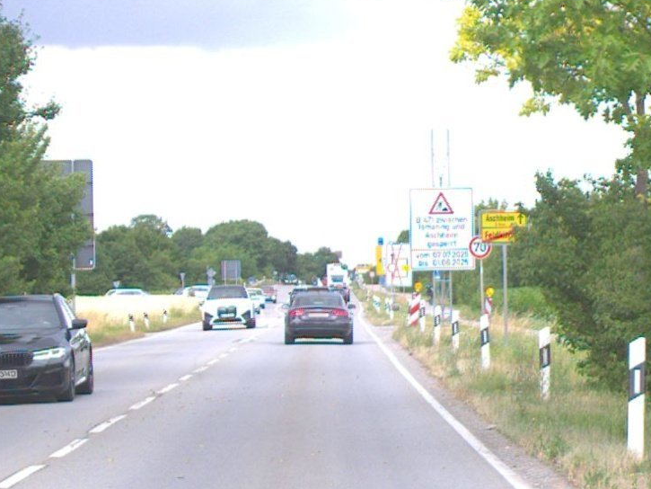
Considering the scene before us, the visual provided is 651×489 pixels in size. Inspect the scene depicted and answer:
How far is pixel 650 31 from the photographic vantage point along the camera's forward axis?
28086 mm

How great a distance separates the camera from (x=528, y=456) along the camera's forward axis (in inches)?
1048

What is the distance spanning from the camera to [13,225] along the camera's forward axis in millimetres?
69595

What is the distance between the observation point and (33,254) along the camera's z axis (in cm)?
7621
